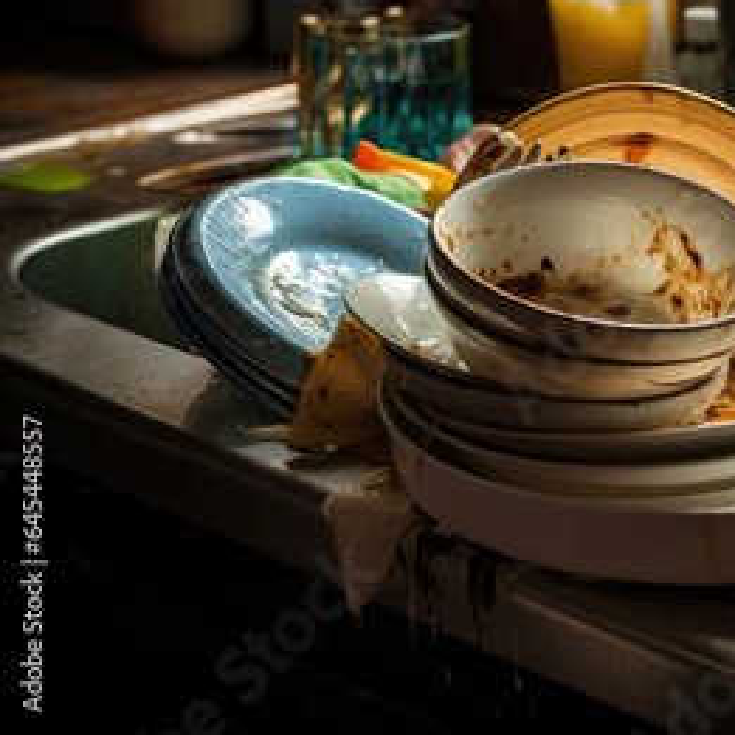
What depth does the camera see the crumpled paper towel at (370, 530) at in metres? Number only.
1.14

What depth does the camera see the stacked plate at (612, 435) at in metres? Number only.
1.08

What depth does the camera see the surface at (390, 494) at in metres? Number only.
1.15

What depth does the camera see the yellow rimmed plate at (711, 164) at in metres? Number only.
1.27

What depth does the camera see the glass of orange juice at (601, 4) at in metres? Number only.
1.73

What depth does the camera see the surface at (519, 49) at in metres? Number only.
1.93

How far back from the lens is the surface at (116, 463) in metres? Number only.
1.26

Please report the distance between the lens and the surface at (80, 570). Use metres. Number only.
1.34

